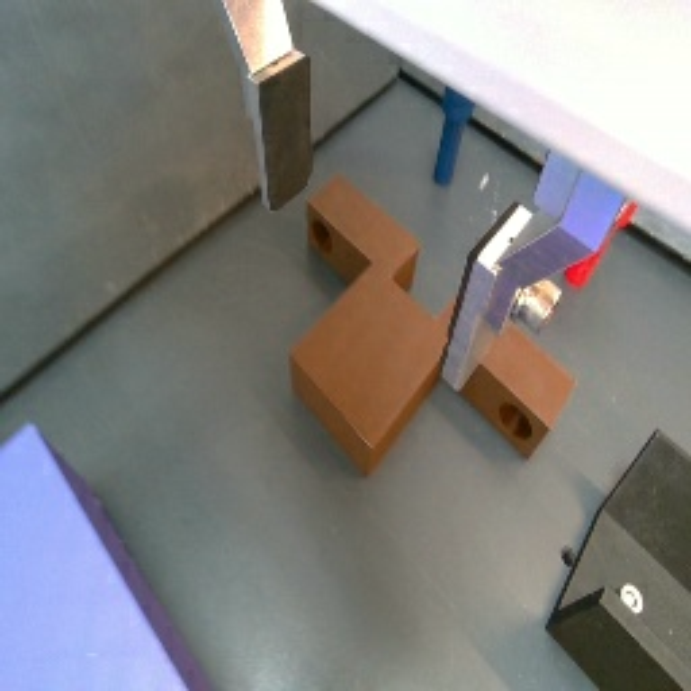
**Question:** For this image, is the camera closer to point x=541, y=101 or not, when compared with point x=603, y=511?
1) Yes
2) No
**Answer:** 1) Yes

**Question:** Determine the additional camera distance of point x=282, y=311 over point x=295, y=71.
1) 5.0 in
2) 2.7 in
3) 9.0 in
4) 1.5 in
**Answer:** 1) 5.0 in

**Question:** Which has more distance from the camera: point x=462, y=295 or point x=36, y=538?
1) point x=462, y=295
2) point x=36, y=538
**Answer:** 2) point x=36, y=538

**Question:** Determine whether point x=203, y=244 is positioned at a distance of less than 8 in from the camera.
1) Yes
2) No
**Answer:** 2) No

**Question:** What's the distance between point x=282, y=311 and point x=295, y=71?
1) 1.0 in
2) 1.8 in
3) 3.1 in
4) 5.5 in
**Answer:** 4) 5.5 in

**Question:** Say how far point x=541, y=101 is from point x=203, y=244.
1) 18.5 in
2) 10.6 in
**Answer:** 2) 10.6 in

